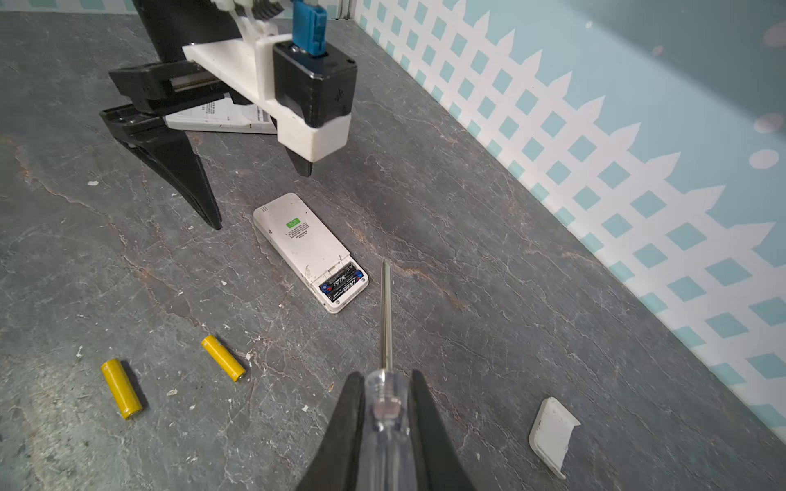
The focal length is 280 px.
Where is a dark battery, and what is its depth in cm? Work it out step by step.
Pixel: (345, 278)
Edge pixels: (326, 295), (356, 268)
Size in the image = √((356 - 326)² + (295 - 268)²) = 40 px
Physical size ≈ 4.2 cm
Distance = focal length · physical size / size in the image = 280 · 4.2 / 40 = 29.4 cm
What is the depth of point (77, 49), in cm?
38.0
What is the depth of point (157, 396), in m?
0.209
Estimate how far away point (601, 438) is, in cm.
28.9
